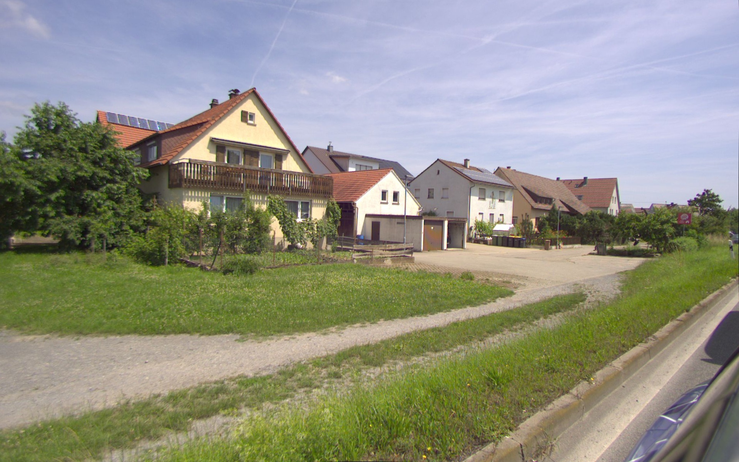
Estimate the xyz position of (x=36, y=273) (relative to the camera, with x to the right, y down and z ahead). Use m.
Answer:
(-9.82, 1.36, 11.43)

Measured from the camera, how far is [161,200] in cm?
2093

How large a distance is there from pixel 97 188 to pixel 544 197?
5459 centimetres

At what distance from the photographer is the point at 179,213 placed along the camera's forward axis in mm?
15994

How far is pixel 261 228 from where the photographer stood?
19865 mm

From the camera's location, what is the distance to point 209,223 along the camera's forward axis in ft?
63.3

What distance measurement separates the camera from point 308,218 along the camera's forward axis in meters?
22.5

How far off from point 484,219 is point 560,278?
31.4 m

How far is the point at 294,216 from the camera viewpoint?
2171cm

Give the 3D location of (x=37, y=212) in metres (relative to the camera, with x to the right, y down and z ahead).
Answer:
(-14.20, -0.60, 16.58)

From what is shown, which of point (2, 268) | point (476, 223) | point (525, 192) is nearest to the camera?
point (2, 268)

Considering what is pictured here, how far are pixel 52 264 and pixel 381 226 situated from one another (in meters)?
21.1

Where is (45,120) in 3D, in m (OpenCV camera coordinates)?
(-14.84, -4.75, 17.76)

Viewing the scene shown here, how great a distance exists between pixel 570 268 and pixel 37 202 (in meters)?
24.1

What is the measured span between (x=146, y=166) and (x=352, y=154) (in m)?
34.1

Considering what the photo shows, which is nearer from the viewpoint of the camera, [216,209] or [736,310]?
[736,310]

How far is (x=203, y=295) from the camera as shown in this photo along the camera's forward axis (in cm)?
834

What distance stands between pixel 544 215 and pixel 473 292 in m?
48.5

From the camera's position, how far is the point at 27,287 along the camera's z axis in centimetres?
923

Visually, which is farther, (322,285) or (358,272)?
(358,272)

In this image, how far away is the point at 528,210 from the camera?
54.1 m

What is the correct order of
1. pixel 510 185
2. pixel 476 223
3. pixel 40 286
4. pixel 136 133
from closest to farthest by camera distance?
pixel 40 286
pixel 136 133
pixel 476 223
pixel 510 185
